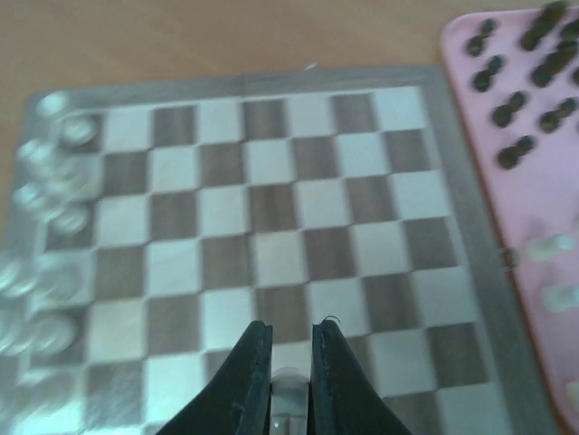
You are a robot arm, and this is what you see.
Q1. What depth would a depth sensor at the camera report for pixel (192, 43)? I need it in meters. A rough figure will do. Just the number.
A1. 0.28

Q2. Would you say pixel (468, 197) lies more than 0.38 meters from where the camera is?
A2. No

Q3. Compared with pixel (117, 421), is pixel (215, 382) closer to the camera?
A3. Yes

